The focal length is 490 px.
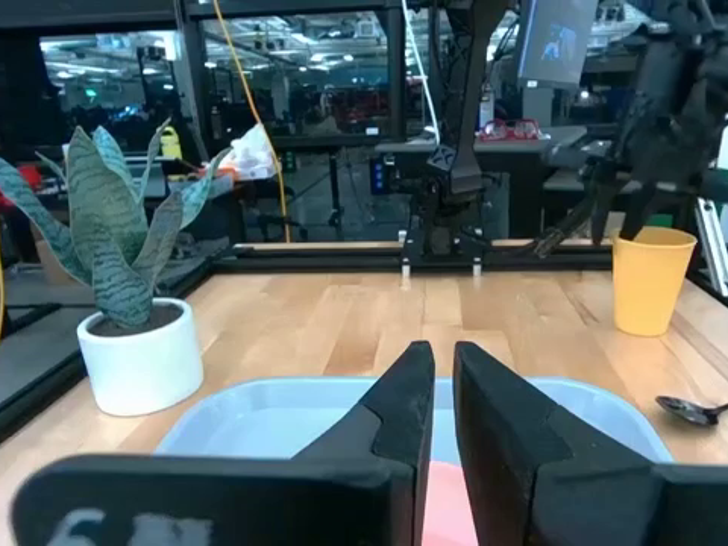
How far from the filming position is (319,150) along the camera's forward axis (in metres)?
3.614

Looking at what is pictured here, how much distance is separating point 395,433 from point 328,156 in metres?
3.673

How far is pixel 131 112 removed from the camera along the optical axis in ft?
11.909

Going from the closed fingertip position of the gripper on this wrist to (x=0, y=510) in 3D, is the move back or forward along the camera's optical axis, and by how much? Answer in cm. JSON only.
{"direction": "forward", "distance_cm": 23.3}

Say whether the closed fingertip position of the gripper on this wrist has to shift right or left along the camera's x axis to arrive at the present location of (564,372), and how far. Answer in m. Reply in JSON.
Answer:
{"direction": "right", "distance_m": 0.178}

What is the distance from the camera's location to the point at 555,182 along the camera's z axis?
109.7 cm

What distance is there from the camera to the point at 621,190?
1.607ft

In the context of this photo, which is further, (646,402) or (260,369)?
(260,369)

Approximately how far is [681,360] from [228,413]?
43.7 centimetres

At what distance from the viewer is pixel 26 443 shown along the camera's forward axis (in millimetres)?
409

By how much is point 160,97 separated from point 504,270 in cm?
353.3

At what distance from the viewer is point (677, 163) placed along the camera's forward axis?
45.2 cm

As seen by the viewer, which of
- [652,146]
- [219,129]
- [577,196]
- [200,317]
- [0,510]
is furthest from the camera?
[219,129]

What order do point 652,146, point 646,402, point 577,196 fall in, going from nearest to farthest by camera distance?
1. point 646,402
2. point 652,146
3. point 577,196

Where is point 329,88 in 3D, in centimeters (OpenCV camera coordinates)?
(-24.1, -134.0, 360.8)

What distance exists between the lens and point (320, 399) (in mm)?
432

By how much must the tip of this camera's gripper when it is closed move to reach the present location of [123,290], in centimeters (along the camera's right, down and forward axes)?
(-22.2, -0.5, 32.4)

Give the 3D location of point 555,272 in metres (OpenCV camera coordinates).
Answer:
(0.295, -0.001, 0.733)

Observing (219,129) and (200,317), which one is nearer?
(200,317)

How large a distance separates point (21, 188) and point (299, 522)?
1.590 ft

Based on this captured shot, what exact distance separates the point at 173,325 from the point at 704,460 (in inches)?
17.24

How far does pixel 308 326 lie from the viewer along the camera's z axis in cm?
59.7

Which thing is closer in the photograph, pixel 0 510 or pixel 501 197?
pixel 0 510

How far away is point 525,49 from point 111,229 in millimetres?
992

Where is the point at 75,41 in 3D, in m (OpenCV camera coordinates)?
(-1.983, -1.593, 3.511)

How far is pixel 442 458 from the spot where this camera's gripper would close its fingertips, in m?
0.283

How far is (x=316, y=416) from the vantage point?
0.421 m
